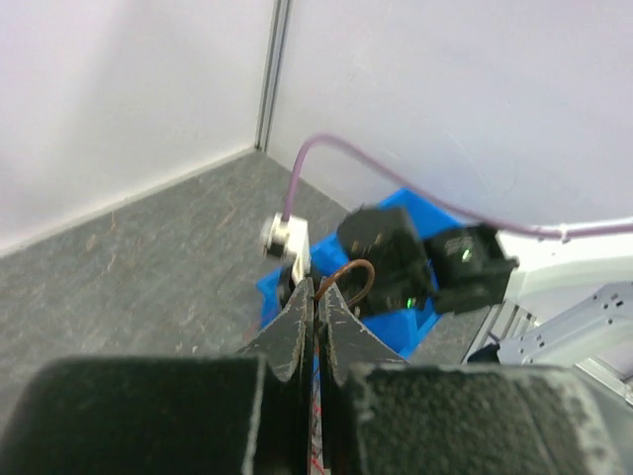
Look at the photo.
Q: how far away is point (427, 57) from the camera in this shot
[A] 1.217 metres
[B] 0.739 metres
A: B
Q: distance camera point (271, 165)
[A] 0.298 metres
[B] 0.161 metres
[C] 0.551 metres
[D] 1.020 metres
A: D
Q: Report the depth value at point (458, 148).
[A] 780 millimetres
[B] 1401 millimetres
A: A
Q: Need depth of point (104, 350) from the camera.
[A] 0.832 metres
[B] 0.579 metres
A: B
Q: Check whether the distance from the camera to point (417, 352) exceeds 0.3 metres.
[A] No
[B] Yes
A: B
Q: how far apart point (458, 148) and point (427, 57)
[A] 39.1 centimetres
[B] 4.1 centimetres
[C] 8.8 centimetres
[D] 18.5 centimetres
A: D
